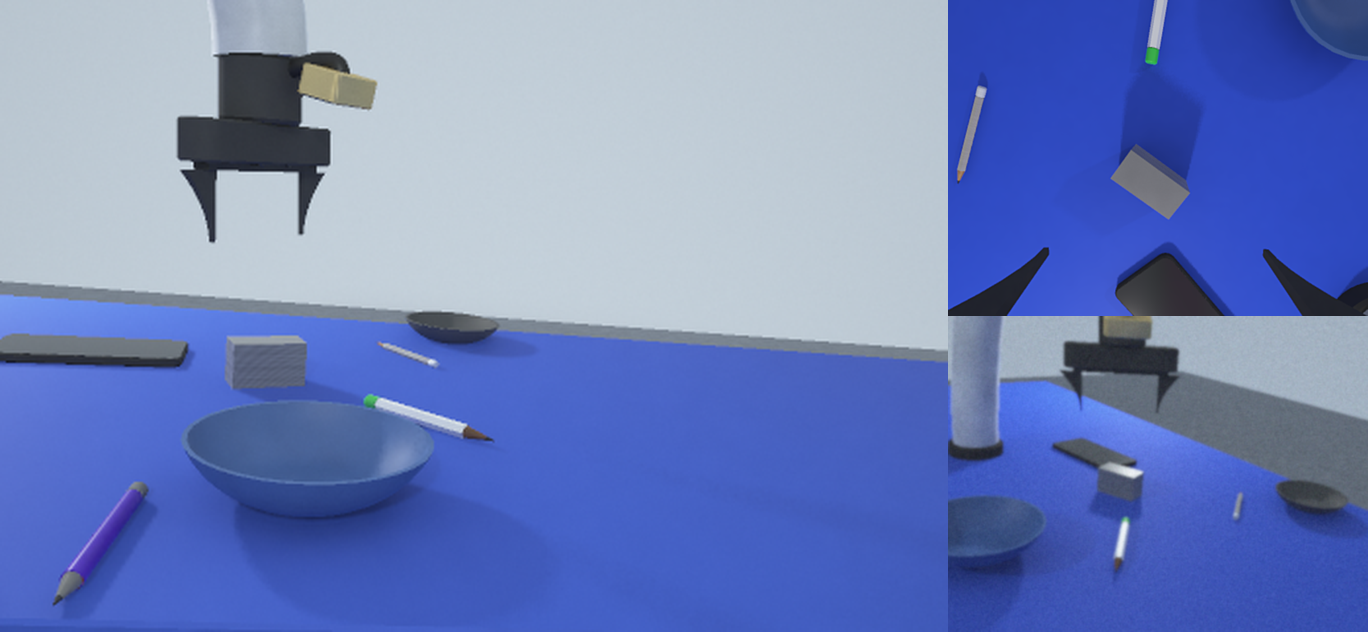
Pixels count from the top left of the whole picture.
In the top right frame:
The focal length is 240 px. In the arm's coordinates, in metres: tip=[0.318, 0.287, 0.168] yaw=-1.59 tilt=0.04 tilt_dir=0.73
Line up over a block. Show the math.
Block: at (1151, 182)
Spot straight below the gripper: (1159, 193)
Offset right in the picture ≈ -0.007 m
Offset up in the picture ≈ 0.010 m
Picture right, in the arm's axes = (cos(yaw), sin(yaw)) = (cos(-1.59), sin(-1.59)) = (-0.019, -1.000)
Picture up, in the arm's axes = (-sin(yaw), cos(yaw)) = (1.000, -0.019)
Move = offset right × picture right + offset up × picture up = -0.007 × (-0.019, -1.000) + 0.010 × (1.000, -0.019) = (0.010, 0.007) m
New position = tip + move = (0.318, 0.287) + (0.010, 0.007) = (0.328, 0.294) m
Length of the move = √(0.010² + 0.007²) = 0.012 m
Lined up before moving (within 0.02 m)? 0.012 < 0.02, so yes
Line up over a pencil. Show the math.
Pencil: at (971, 130)
Spot straight below the gripper: (1159, 193)
Offset right in the picture ≈ -0.180 m
Offset up in the picture ≈ 0.049 m
Picture right, in the arm's axes = (cos(yaw), sin(yaw)) = (cos(-1.59), sin(-1.59)) = (-0.019, -1.000)
Picture up, in the arm's axes = (-sin(yaw), cos(yaw)) = (1.000, -0.019)
Move = offset right × picture right + offset up × picture up = -0.180 × (-0.019, -1.000) + 0.049 × (1.000, -0.019) = (0.052, 0.179) m
New position = tip + move = (0.318, 0.287) + (0.052, 0.179) = (0.370, 0.466) m
Length of the move = √(0.052² + 0.179²) = 0.186 m
Lined up before moving (within 0.02 m)? 0.186 ≥ 0.02, so no
